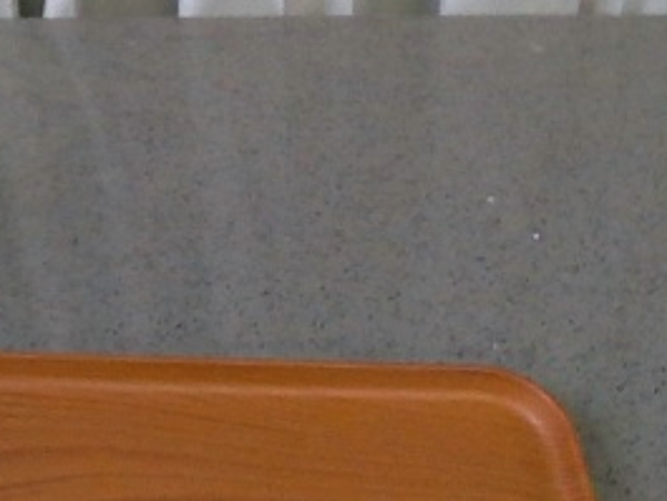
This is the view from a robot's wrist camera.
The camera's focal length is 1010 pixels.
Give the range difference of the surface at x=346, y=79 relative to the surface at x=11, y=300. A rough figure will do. The surface at x=346, y=79 is 17 cm farther back.
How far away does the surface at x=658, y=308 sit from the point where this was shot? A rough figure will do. About 48 cm from the camera.
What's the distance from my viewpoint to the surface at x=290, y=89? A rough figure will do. Roughly 61 cm.
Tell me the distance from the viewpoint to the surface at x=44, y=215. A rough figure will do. 50 cm or so.
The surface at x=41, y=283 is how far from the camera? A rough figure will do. Approximately 46 cm.
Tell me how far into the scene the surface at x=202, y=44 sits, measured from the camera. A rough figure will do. Looks like 66 cm.
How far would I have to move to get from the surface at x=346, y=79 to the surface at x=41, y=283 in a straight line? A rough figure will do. Just about 25 cm.
